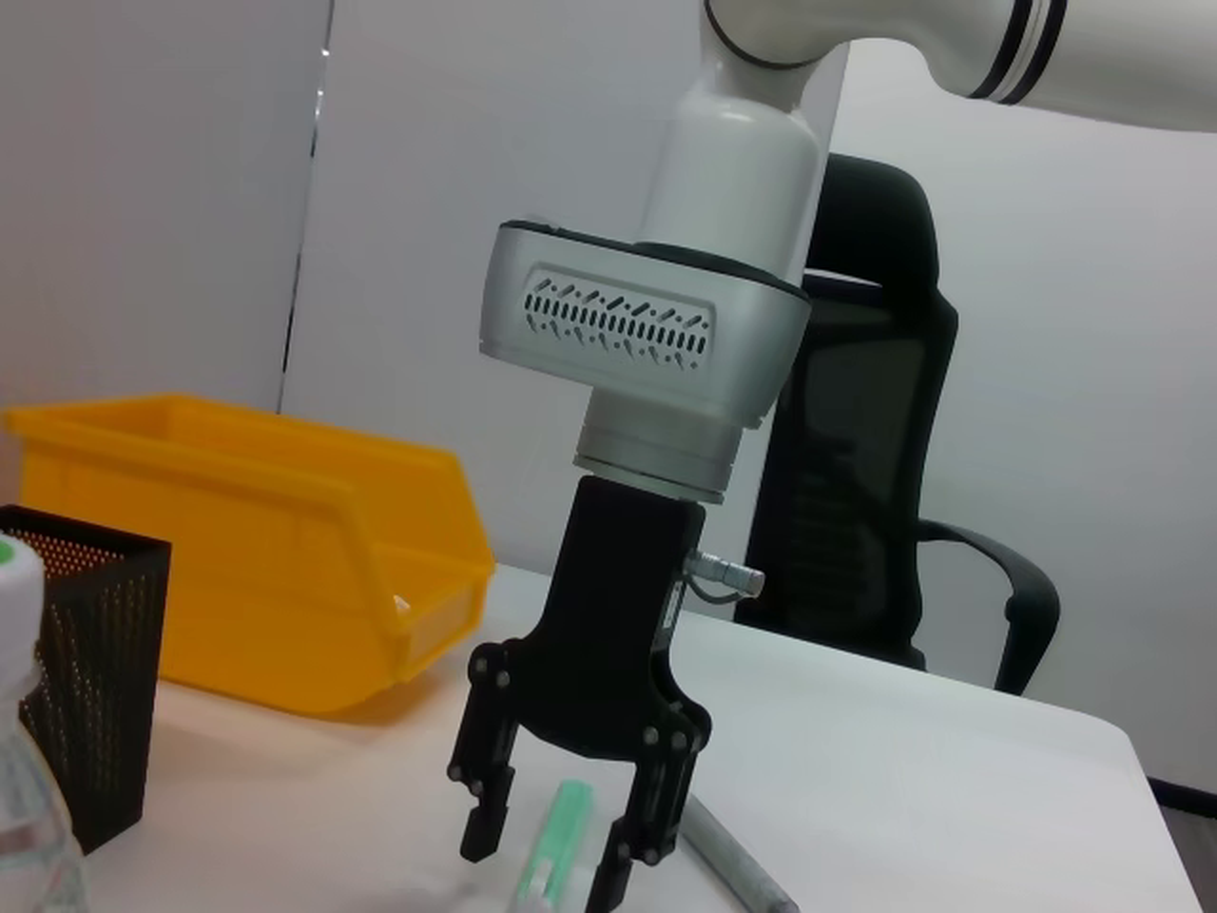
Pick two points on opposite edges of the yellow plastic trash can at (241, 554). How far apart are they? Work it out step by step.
Physical span ~ 22.7 cm
Endpoints: (43, 511), (484, 607)
Span in the image = sqrt((484 - 43)**2 + (607 - 511)**2) = 451 px
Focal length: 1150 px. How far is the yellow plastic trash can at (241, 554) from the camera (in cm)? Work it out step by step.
Distance from the camera = focal length * physical span / span in the image = 1150 * 22.7 / 451 = 57.9 cm
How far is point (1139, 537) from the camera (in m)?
2.522
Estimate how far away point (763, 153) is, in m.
0.393
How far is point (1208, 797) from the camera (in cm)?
269.3
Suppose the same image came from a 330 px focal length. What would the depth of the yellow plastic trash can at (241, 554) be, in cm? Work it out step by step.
Distance from the camera = focal length * physical span / span in the image = 330 * 22.7 / 451 = 16.6 cm
